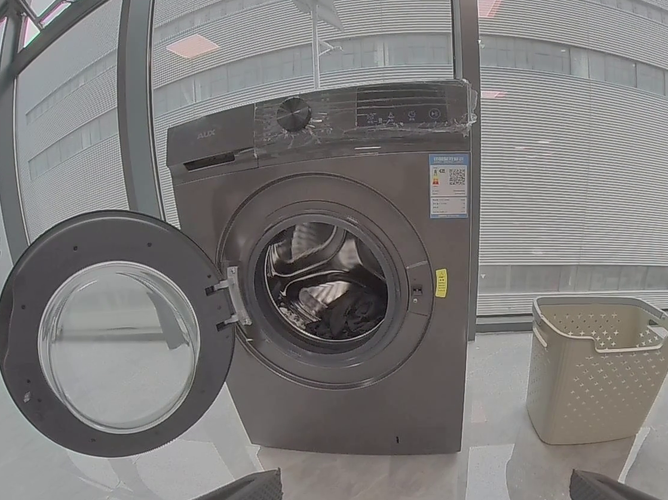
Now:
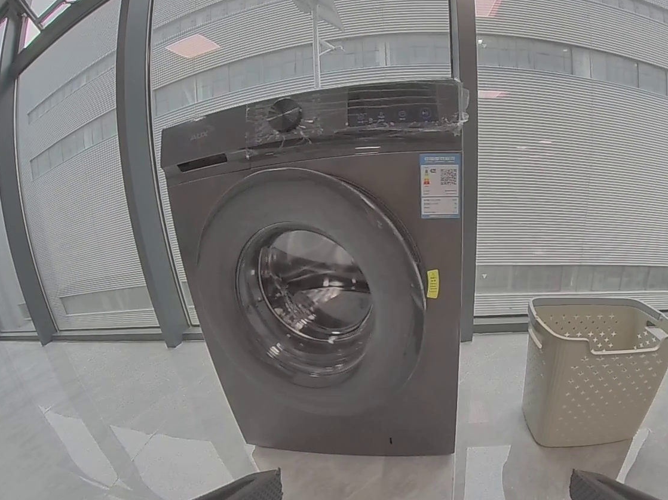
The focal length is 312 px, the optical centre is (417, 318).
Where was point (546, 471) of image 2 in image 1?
[551, 469]
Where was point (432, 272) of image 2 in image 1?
[440, 272]
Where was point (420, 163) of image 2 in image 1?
[430, 164]
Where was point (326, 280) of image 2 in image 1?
[331, 279]
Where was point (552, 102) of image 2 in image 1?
[552, 103]
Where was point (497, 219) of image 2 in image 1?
[495, 219]
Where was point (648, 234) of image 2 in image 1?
[647, 234]
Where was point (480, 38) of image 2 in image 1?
[480, 38]
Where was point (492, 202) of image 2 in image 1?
[489, 202]
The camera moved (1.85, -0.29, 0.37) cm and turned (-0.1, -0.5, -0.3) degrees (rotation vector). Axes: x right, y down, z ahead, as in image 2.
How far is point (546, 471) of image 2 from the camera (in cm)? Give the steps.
Match in image 1: (551, 469)
Lens distortion: too large to triangulate
Depth by eye ≈ 70.9 cm
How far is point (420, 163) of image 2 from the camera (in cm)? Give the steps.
Match in image 1: (430, 164)
Lens distortion: too large to triangulate
Depth by eye ≈ 48.4 cm
